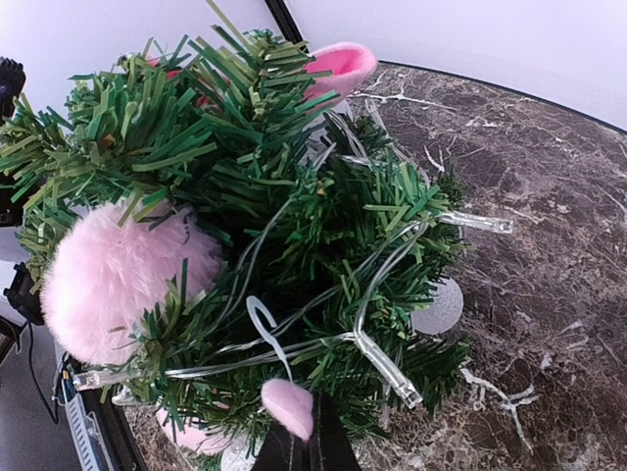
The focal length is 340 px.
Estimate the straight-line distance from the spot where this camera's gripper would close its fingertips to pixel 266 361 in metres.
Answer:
0.019

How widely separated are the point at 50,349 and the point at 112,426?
0.286 m

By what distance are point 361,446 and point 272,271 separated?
0.233 meters

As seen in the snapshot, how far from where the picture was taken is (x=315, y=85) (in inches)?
4.26

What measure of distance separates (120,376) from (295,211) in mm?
70

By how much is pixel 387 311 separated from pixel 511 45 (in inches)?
19.44

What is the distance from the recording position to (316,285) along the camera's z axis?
4.35 inches

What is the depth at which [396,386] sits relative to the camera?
79mm

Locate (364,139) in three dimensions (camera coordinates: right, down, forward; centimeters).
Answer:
(2.6, -4.2, 14.0)

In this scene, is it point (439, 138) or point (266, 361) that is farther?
point (439, 138)

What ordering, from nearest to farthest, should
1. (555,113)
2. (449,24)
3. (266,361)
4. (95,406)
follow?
(266,361) → (555,113) → (95,406) → (449,24)

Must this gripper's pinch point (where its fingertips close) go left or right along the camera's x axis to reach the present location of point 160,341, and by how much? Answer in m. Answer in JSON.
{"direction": "left", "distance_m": 0.038}

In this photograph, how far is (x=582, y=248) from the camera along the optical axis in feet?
0.829

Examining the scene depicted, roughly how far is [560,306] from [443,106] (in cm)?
32.6

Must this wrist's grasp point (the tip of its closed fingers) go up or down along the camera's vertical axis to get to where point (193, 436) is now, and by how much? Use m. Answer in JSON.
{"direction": "down", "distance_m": 0.043}

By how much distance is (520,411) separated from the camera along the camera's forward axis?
0.685 ft

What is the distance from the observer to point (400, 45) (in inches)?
21.33

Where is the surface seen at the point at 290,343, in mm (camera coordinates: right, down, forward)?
(-4, 33, 100)

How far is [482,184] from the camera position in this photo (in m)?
0.343

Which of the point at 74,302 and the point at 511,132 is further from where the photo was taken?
the point at 511,132

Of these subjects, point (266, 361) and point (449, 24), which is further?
point (449, 24)

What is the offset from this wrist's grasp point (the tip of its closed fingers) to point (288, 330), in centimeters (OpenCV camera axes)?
(-0.5, -2.3, 0.9)

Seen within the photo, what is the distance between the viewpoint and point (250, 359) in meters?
0.093

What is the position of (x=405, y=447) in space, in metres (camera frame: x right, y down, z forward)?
(0.084, 0.176, 0.233)

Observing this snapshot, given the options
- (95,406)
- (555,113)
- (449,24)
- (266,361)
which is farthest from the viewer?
(449,24)

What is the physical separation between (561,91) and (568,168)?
0.512 feet

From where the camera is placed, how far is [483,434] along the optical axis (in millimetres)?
213
